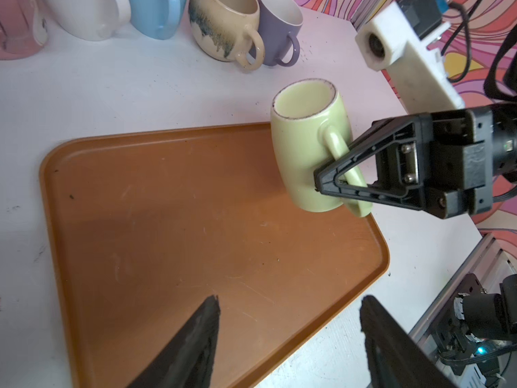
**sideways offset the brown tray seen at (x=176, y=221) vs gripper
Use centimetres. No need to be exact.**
Around 12 cm to the left.

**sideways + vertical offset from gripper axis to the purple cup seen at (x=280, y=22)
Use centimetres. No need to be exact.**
Move the gripper 1 cm to the left and 14 cm up.

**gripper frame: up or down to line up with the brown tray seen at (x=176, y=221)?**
Move down.

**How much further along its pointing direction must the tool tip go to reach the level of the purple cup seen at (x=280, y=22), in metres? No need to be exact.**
Approximately 0.37 m.

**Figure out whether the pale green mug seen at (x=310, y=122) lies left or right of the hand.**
Right, I think.

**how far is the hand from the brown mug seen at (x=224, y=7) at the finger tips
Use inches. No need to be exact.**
14 in away.

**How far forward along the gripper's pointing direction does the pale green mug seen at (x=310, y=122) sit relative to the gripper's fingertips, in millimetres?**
About 101 mm, forward only.

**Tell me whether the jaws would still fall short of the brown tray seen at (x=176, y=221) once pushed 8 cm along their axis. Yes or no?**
yes

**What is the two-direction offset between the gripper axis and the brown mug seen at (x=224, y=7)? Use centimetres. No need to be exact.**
To line the gripper up with the brown mug seen at (x=224, y=7) in its own frame, it should move 9 cm to the left and 14 cm up.

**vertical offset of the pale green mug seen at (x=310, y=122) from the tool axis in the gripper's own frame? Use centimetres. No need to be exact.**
It's 5 cm up in the gripper's frame.

